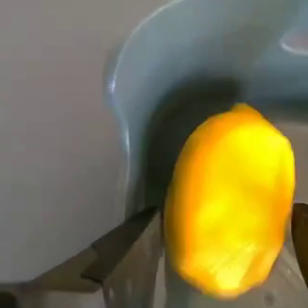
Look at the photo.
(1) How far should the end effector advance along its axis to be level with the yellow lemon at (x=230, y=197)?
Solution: 0.8 cm.
